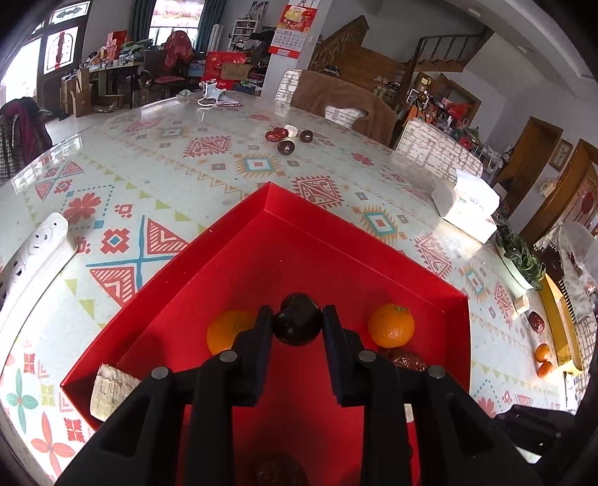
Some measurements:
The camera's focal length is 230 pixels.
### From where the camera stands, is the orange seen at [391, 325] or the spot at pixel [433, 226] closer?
That's the orange seen at [391, 325].

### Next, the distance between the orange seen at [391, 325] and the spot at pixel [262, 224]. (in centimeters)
Approximately 14.5 centimeters.

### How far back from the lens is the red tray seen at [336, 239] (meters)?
About 0.216 meters from the camera.

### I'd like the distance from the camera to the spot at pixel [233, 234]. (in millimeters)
Maybe 194 millimeters.

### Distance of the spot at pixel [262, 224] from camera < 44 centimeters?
Yes.

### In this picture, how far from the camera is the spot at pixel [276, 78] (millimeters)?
Around 1958 millimeters.

